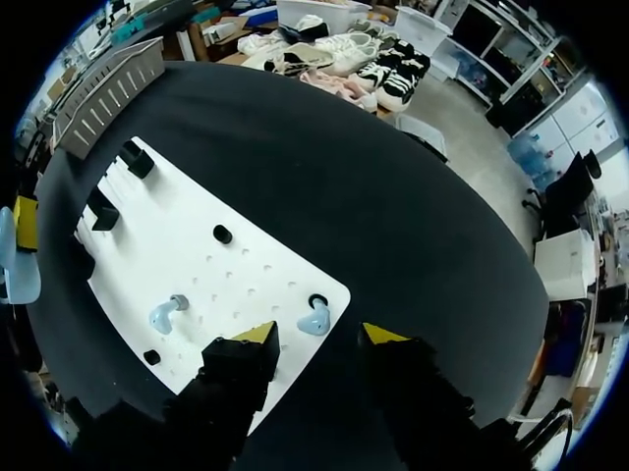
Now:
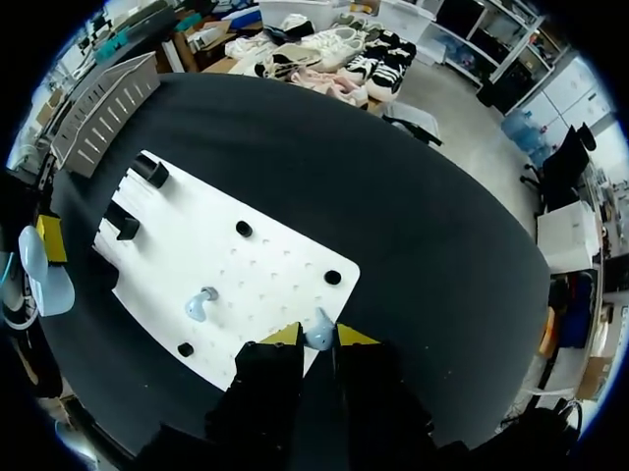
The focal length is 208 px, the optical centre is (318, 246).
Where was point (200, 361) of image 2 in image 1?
[166, 371]
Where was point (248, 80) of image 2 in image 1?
[254, 74]
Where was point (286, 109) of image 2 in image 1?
[288, 105]
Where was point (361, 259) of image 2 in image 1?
[353, 282]
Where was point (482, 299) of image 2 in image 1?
[479, 331]
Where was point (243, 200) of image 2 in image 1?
[226, 201]
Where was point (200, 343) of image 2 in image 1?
[167, 353]
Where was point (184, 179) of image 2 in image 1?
[169, 171]
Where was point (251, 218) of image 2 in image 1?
[232, 222]
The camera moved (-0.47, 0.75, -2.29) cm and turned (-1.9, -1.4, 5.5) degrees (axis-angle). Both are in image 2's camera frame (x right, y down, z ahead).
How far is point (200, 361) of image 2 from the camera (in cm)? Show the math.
Same point in image 1: (166, 371)
Lens distortion: too large to triangulate
Estimated depth ≈ 14.1 cm
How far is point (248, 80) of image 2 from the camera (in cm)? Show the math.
Same point in image 1: (254, 74)
Lens distortion: too large to triangulate
Estimated depth ≈ 21.0 cm
